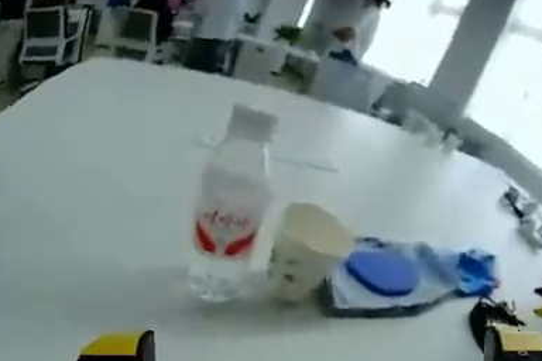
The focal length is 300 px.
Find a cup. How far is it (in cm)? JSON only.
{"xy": [314, 241], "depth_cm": 25.7}
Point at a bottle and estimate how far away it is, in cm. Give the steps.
Position in the image: (235, 192)
Edge pixels: (198, 197), (265, 211)
Size in pixels = sqrt((265 - 198)**2 + (211 - 197)**2) = 68 px
Real size ~ 4.9 cm
Depth = focal length * real size / size in pixels = 300 * 4.9 / 68 = 21.6 cm
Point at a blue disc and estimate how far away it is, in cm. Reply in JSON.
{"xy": [386, 272], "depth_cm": 36.9}
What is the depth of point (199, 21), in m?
2.15
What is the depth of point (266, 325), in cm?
25.9
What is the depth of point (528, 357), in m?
0.06
